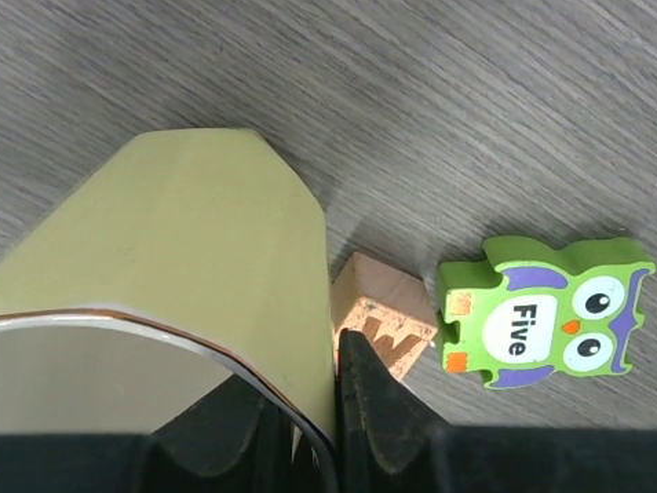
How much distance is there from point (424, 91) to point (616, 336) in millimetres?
109

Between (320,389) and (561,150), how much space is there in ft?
0.441

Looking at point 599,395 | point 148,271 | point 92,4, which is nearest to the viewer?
point 148,271

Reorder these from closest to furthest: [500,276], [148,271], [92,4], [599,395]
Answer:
[148,271], [92,4], [500,276], [599,395]

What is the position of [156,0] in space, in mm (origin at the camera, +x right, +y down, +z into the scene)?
(-50, -71, 172)

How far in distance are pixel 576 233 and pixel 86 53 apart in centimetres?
17.1

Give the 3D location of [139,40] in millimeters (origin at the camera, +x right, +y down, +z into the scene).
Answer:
(-56, -61, 178)

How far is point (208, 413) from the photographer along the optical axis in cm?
8.9

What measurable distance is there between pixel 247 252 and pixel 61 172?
118 mm

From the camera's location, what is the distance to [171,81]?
18.3 cm

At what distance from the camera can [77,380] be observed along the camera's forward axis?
13.2cm

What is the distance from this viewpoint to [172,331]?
0.082 meters

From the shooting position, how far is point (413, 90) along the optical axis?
186 mm

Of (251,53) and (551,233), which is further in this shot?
(551,233)

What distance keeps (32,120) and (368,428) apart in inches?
6.26

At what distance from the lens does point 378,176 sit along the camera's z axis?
199mm

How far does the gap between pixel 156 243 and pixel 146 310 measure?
0.053ft

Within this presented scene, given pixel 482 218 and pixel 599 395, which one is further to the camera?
pixel 599 395

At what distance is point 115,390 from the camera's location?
0.446 feet

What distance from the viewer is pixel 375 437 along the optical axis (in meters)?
0.079

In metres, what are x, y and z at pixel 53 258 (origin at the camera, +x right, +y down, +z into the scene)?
(-0.042, 0.002, 0.090)

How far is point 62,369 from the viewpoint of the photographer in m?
0.130

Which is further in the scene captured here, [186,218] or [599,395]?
[599,395]
